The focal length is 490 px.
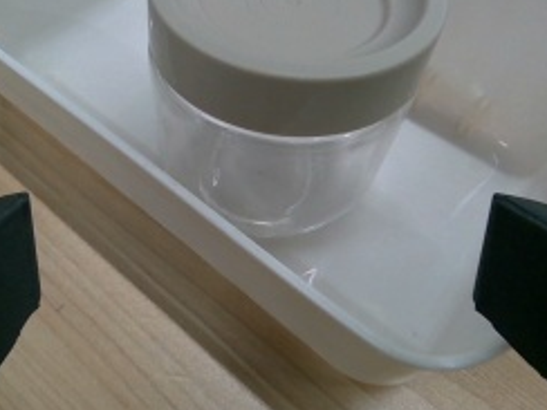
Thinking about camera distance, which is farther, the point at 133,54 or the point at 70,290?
the point at 133,54

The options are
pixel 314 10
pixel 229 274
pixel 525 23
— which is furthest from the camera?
pixel 525 23

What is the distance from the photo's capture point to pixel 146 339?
0.162m

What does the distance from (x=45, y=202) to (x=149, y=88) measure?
73mm

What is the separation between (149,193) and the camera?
152mm

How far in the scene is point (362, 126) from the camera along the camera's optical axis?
0.123 metres

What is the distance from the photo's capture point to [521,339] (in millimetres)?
90

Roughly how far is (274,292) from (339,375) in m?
0.045

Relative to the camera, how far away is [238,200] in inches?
6.22

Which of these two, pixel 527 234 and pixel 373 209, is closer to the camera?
pixel 527 234

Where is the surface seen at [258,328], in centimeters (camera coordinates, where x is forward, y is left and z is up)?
(16.9, 0.5, -4.2)

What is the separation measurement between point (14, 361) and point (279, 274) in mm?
96

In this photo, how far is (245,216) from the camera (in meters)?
0.168

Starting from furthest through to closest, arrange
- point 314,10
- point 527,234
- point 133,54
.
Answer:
point 133,54, point 314,10, point 527,234

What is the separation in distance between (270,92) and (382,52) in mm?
28

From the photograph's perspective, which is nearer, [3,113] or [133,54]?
[3,113]

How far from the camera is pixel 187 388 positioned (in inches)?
6.11

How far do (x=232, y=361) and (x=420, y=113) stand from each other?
137 millimetres

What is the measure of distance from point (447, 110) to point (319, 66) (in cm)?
12.9

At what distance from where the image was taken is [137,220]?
0.186m

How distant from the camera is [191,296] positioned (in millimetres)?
172

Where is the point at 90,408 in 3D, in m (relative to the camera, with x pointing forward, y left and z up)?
(0.148, 0.057, -0.064)

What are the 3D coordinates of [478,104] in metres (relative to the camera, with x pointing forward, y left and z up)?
(0.214, -0.085, 0.042)
